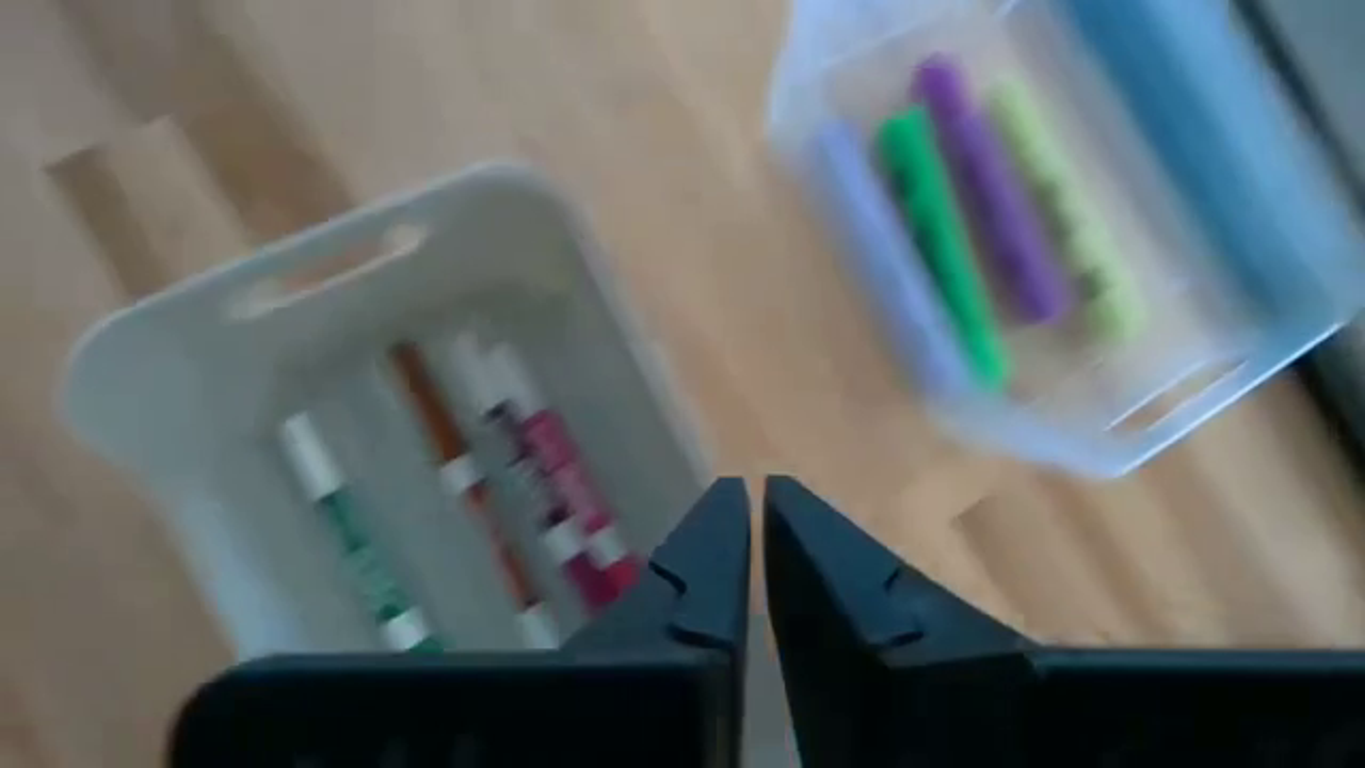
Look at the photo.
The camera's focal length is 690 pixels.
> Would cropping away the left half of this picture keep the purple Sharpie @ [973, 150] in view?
yes
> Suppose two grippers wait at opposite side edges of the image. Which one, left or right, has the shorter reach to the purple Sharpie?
right
